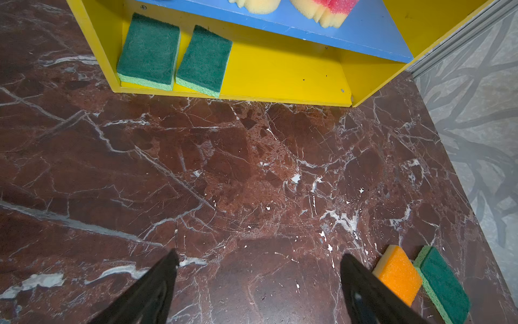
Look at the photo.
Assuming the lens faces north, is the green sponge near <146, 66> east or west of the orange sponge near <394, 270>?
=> west
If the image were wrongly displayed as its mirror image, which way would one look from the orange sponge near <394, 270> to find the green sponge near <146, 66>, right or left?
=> right
